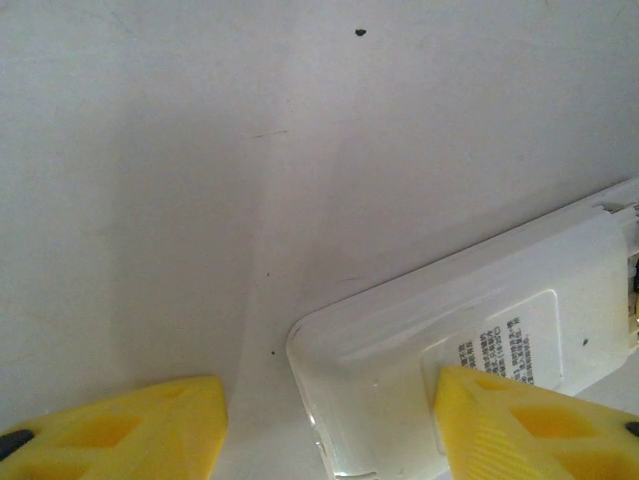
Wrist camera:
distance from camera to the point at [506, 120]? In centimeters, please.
I'd estimate 10.5 centimeters.
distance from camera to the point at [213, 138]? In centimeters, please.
I'd estimate 8.0 centimeters.
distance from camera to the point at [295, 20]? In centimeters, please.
I'd estimate 8.1 centimeters.
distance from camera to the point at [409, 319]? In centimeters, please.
I'd estimate 8.4 centimeters.
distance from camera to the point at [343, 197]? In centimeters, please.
I'd estimate 9.2 centimeters.
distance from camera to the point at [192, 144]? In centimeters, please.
I'd estimate 7.8 centimeters.
